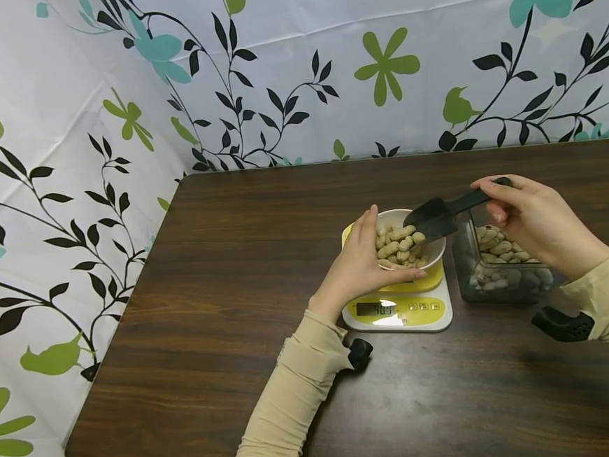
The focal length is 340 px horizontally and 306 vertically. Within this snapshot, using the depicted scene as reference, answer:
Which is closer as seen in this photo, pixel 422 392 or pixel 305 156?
pixel 422 392

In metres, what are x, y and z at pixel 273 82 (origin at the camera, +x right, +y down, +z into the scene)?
(-0.053, -0.274, 0.570)

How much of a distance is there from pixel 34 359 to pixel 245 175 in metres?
0.512

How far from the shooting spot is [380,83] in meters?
0.574

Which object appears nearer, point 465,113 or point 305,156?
point 465,113

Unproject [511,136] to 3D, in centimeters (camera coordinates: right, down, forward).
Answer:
(39.1, -19.4, 64.7)

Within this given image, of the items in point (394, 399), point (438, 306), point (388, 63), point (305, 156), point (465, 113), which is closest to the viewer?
point (394, 399)

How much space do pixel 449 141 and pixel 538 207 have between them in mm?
380

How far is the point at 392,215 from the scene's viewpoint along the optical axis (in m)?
0.509

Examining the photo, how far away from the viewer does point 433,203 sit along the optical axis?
43.6cm

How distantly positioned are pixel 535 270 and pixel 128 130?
0.694m

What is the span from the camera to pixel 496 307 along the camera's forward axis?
467 millimetres

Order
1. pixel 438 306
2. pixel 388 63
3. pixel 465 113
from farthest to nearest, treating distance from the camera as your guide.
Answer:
pixel 465 113, pixel 388 63, pixel 438 306

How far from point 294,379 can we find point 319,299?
0.100 meters

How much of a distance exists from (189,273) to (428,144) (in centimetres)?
53.5

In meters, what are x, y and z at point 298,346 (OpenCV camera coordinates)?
(-0.007, 0.150, 0.385)

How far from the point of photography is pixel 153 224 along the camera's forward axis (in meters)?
0.673

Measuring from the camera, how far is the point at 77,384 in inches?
19.33

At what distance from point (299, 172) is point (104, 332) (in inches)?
19.35

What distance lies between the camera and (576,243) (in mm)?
314

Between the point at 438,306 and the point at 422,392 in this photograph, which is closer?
the point at 422,392

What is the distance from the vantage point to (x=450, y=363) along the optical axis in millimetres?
435

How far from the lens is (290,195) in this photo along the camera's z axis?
27.29 inches
